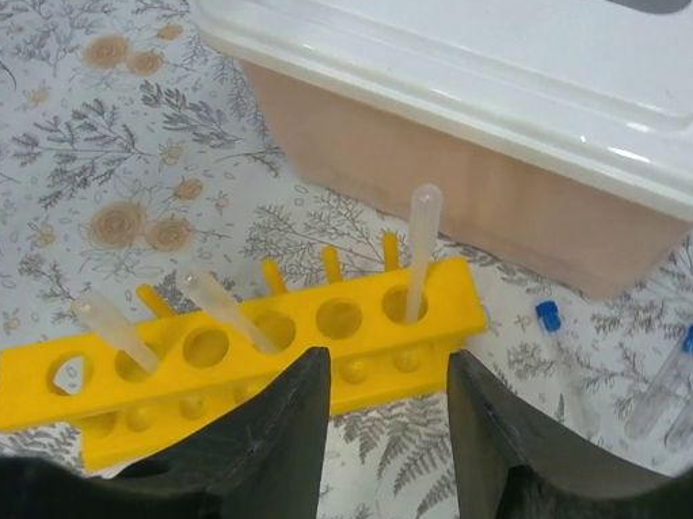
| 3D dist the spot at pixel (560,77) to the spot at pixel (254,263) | 23.2 centimetres |
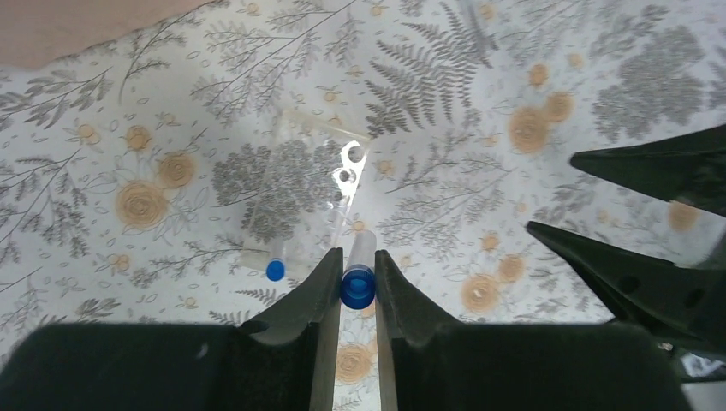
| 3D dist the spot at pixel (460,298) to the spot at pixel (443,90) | 20.6 centimetres |
